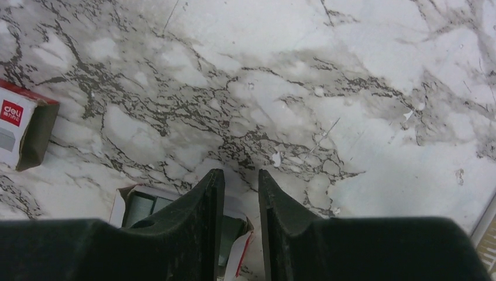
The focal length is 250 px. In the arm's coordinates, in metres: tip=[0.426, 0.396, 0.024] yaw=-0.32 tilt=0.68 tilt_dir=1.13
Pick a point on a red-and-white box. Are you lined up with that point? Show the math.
Red-and-white box: at (28, 109)
Spot straight below the gripper: (240, 171)
Gap right in the image ~ -0.100 m
Gap up in the image ~ 0.039 m
Image right, in the arm's axes = (cos(yaw), sin(yaw)) = (cos(-0.32), sin(-0.32)) = (0.949, -0.315)
Image up, in the arm's axes = (-sin(yaw), cos(yaw)) = (0.315, 0.949)
Move = gap right * image right + gap up * image up = -0.100 * (0.949, -0.315) + 0.039 * (0.315, 0.949) = (-0.083, 0.069) m
New position = tip + move = (0.426, 0.396) + (-0.083, 0.069) = (0.343, 0.465) m
Length of the move = sqrt((-0.083)**2 + 0.069**2) = 0.108 m
Lined up (within 0.02 m)? 0.108 >= 0.02, so no
